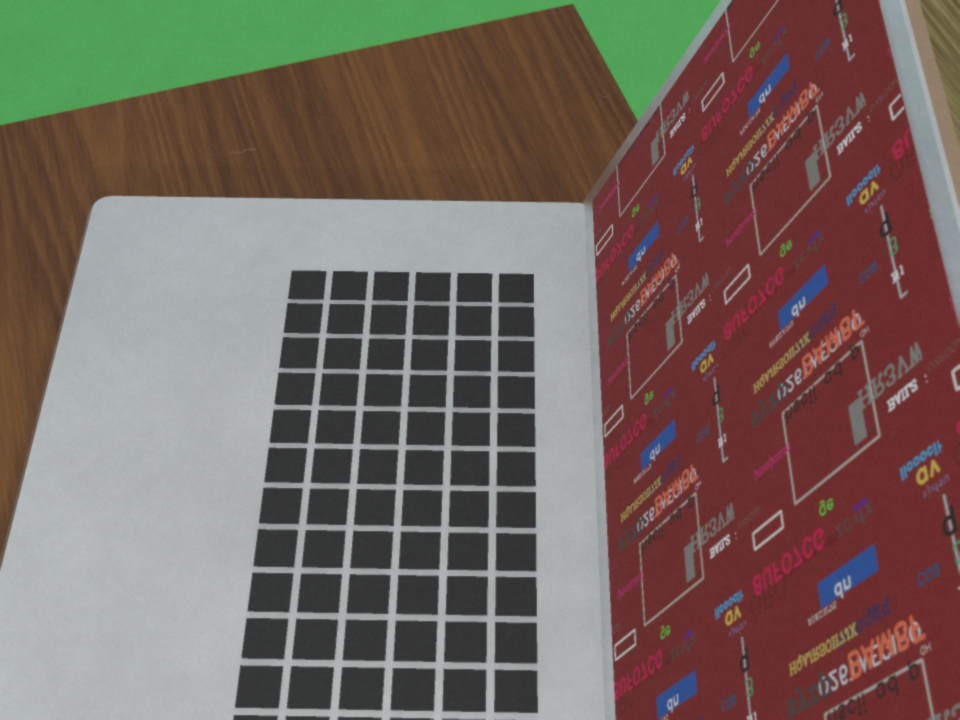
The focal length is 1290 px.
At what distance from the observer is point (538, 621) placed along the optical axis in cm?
49.5

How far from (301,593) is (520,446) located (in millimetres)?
109

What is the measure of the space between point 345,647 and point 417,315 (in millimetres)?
159

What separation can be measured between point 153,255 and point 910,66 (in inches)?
13.98

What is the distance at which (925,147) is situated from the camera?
1.197 feet

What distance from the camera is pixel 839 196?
40.1cm

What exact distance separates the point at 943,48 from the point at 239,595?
0.509 meters

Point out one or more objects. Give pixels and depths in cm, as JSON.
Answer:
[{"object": "laptop", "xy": [527, 426], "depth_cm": 54.4}]

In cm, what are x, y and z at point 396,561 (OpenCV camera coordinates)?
(-3.3, 7.9, 50.9)

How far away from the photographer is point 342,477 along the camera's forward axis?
530mm

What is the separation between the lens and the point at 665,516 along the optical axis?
46.3 centimetres

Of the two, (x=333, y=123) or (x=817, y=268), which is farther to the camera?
(x=333, y=123)

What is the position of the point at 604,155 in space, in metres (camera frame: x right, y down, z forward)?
(0.063, -0.103, 0.654)

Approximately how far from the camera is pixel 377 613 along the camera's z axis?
49.6cm

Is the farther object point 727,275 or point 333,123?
point 333,123

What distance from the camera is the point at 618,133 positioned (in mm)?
663

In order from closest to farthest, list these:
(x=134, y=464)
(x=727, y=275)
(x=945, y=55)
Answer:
(x=727, y=275), (x=134, y=464), (x=945, y=55)

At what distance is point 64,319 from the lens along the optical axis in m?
0.577
